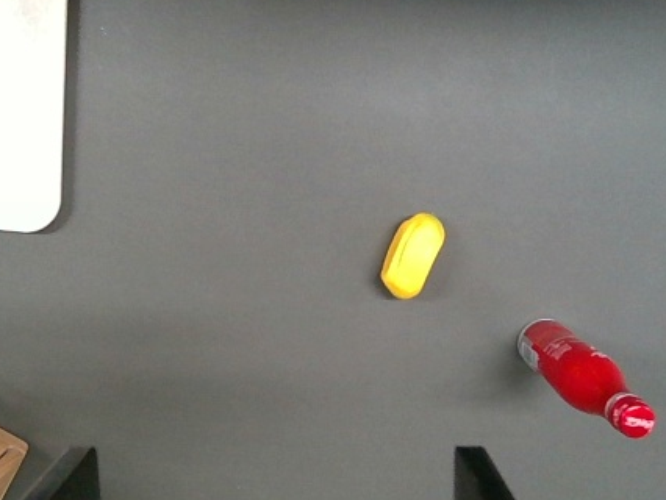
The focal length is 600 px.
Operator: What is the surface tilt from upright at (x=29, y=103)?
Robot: 90°
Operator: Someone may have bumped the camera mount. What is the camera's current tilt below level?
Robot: 81°
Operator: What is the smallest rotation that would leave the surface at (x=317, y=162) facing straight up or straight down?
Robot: 0°
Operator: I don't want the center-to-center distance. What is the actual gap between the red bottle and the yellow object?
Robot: 11.5 cm
